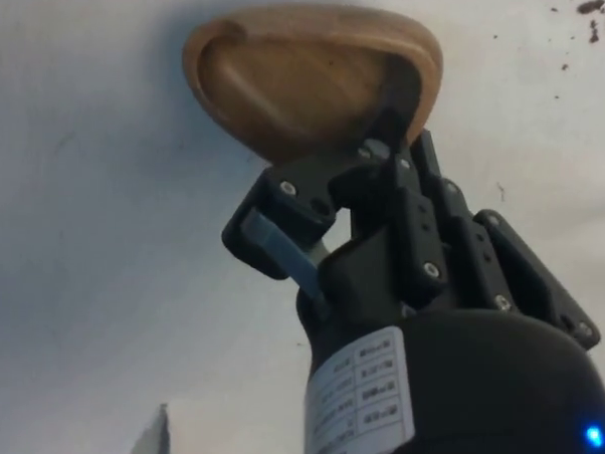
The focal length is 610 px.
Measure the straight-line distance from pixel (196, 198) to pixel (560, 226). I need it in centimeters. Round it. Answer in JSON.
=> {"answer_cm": 23}
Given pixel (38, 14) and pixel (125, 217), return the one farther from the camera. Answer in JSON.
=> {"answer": "pixel (125, 217)"}
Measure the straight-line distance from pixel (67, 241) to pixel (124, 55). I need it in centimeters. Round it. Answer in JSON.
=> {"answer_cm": 11}
